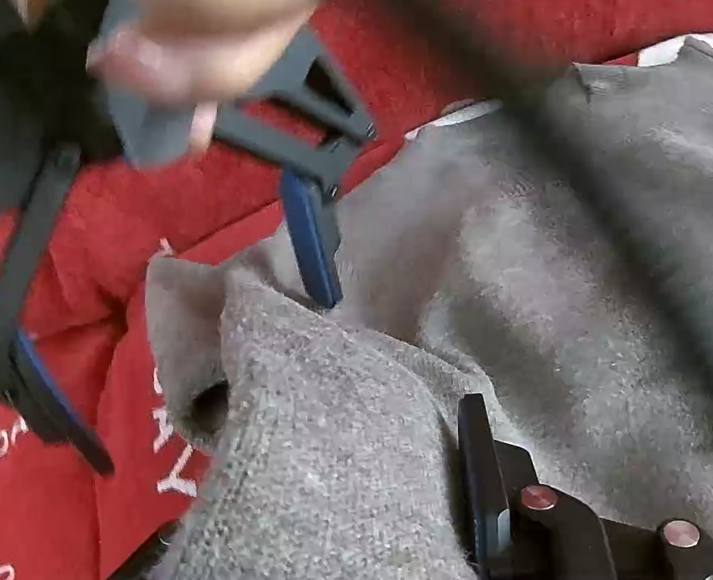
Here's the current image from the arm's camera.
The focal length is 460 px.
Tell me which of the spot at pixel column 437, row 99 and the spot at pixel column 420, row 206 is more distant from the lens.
The spot at pixel column 437, row 99.
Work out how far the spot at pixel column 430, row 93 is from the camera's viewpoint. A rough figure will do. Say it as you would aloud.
Thirty-two centimetres.
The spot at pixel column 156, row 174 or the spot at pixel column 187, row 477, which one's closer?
The spot at pixel column 187, row 477.
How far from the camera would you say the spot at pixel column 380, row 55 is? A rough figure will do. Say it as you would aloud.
Twenty-eight centimetres.
